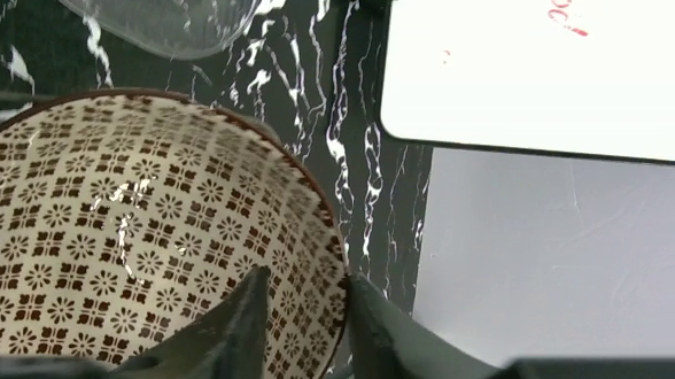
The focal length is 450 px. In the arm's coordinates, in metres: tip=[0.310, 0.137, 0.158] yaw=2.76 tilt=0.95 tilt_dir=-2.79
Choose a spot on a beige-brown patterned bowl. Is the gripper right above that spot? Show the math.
Beige-brown patterned bowl: pixel (113, 213)
Spot straight below the gripper: (306, 281)
Gap right in the picture ≈ -0.036 m
Gap up in the picture ≈ 0.020 m
Picture right, in the arm's axes = (cos(yaw), sin(yaw)) = (cos(2.76), sin(2.76)) = (-0.928, 0.372)
Picture up, in the arm's axes = (-sin(yaw), cos(yaw)) = (-0.372, -0.928)
Move = gap right × picture right + gap up × picture up = -0.036 × (-0.928, 0.372) + 0.020 × (-0.372, -0.928) = (0.026, -0.032) m
Target = tip + move = (0.310, 0.137) + (0.026, -0.032) = (0.336, 0.105) m
Distance to move = √(0.026² + (-0.032)²) = 0.041 m
Lined up (within 0.02 m)? 0.041 ≥ 0.02, so no
